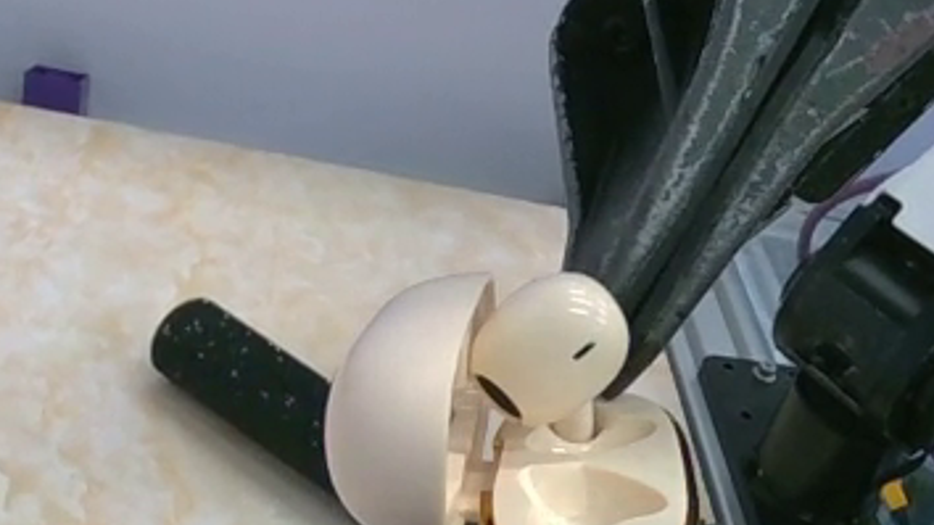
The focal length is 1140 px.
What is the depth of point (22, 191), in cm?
58.0
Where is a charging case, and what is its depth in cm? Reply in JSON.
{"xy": [576, 505], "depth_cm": 11.5}
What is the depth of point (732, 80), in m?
0.145
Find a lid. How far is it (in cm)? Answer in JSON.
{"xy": [404, 412], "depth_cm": 10.7}
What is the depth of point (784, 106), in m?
0.148
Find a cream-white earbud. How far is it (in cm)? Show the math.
Location: (552, 339)
Edges: (520, 419), (579, 275)
Size in pixels = √((579 − 520)² + (419 − 275)²) = 156 px
Actual size ≈ 1.7 cm
Distance = focal length × actual size / size in pixels = 1140 × 1.7 / 156 = 12.4 cm
